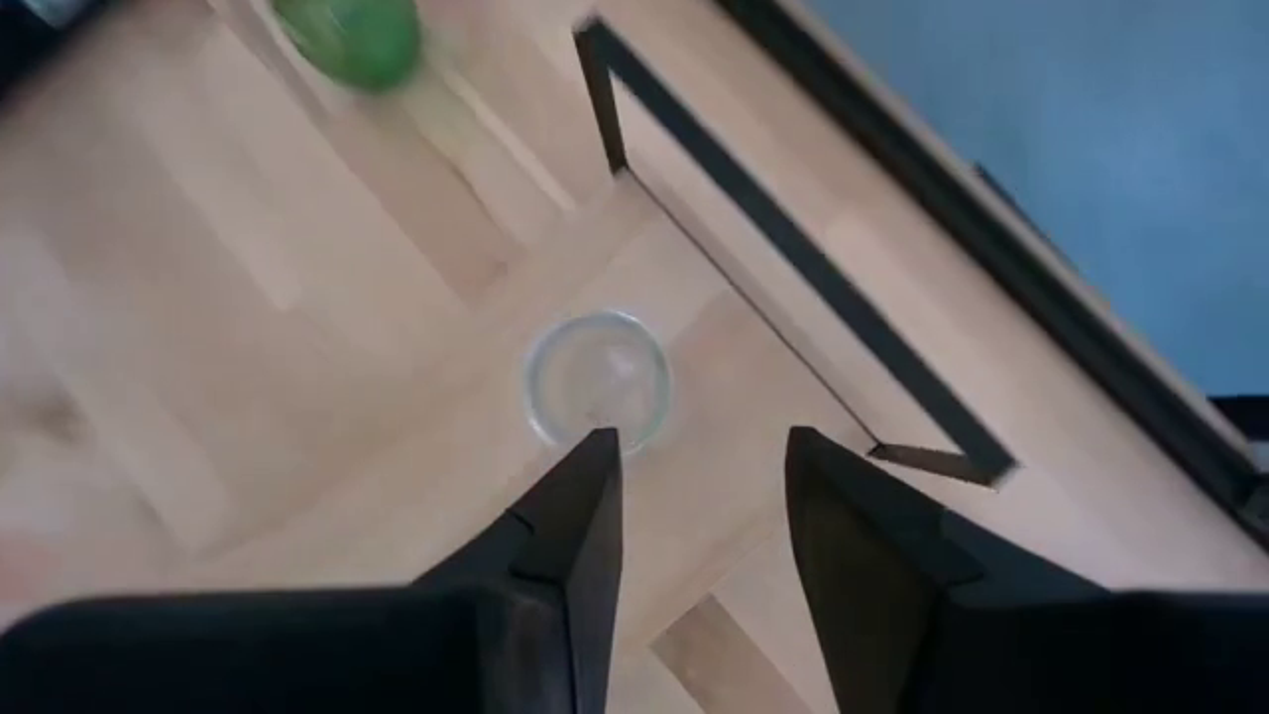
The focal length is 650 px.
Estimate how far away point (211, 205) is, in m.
0.421
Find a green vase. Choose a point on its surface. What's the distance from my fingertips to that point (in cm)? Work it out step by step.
Where the fingertips would meet: pixel (693, 464), depth: about 10.9 cm
Green vase: pixel (353, 36), depth: about 35.9 cm
Ahead = object depth - fingertip depth = 35.9 - 10.9 = 25.0 cm
Right of the fingertips: about -16.6 cm
Down from the fingertips: about -19.7 cm
Total distance = sqrt(ahead^2 + right^2 + down^2) = sqrt(25.0^2 + (-16.6)^2 + (-19.7)^2) = 35.9 cm
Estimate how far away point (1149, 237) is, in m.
1.040
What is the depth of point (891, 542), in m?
0.069
